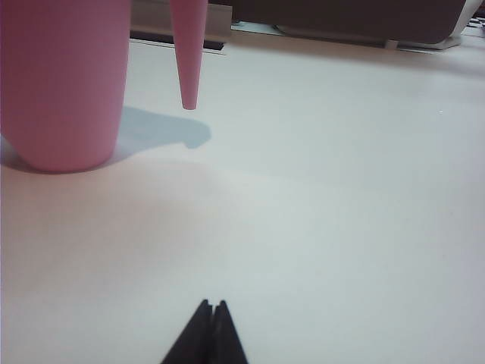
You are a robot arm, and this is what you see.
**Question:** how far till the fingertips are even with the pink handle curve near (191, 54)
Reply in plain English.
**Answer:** Still 9.1 in.

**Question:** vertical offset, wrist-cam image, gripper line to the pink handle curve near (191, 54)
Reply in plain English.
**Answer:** Move 0.9 in up.

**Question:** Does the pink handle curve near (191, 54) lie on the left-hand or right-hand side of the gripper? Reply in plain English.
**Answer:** Left, that's it.

